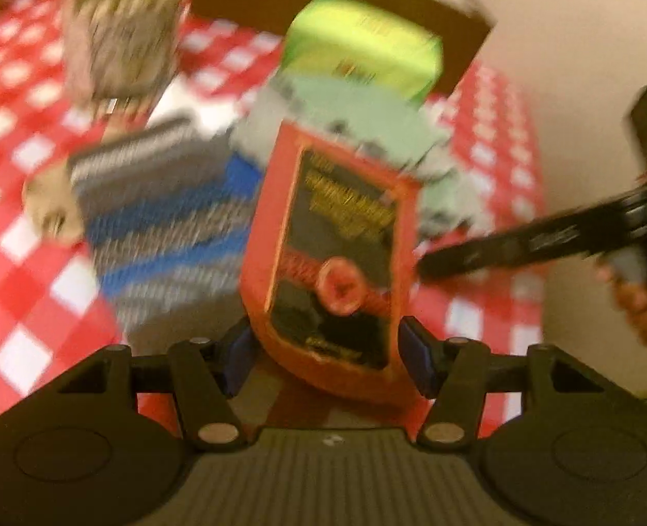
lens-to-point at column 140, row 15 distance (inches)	7.5
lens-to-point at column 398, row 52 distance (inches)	10.9
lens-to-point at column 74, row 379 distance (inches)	2.9
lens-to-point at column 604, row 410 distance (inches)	2.2
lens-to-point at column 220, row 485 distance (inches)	1.9
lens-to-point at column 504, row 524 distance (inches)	1.5
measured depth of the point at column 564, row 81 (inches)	20.8
